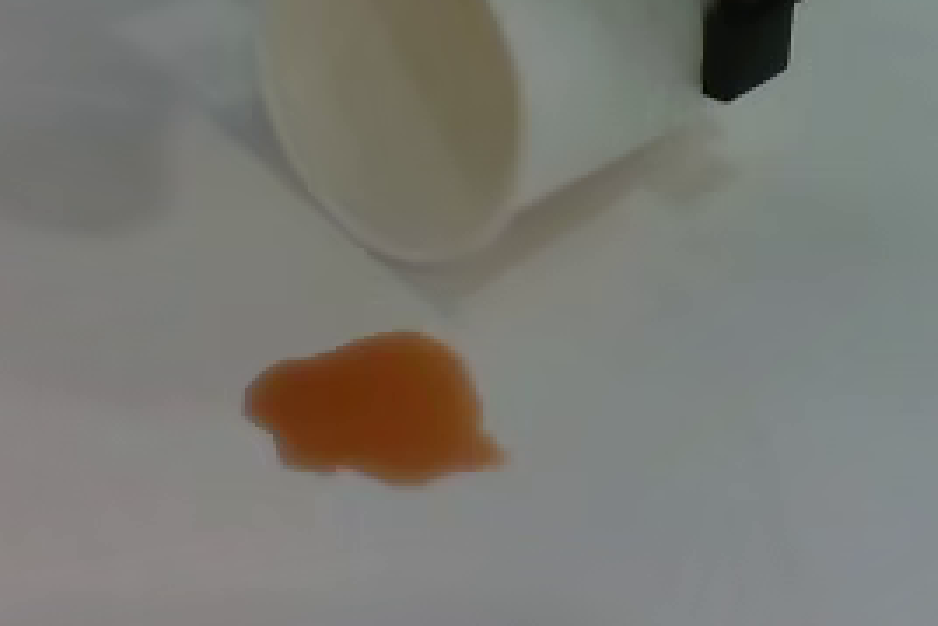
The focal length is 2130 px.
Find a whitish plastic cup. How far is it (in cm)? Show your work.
Position in the image: (470, 96)
Edges: (259, 97), (703, 44)
Apparent size = sqrt((703 - 259)^2 + (97 - 44)^2) = 447 px
True size ≈ 8.4 cm
Depth = focal length * true size / apparent size = 2130 * 8.4 / 447 = 40.0 cm
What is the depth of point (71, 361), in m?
0.361
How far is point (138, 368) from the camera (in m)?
0.361
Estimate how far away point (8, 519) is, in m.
0.332
